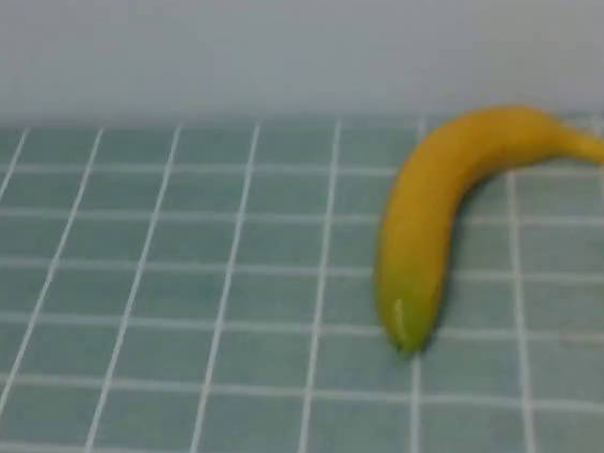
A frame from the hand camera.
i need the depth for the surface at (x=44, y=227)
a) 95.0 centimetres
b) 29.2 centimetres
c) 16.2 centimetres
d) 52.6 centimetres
d
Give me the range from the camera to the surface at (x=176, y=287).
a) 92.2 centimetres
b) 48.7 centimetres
b
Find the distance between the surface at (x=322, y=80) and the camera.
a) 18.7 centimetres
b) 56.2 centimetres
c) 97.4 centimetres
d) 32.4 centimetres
b
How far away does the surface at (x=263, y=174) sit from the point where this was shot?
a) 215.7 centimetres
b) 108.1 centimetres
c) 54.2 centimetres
c
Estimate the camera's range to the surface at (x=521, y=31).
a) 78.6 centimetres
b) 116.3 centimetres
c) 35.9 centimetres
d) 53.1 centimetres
d
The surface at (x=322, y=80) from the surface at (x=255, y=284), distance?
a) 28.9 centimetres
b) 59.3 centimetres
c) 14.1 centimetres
c
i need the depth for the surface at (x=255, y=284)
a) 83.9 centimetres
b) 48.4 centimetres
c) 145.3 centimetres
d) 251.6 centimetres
b
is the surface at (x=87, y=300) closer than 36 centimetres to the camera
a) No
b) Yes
a
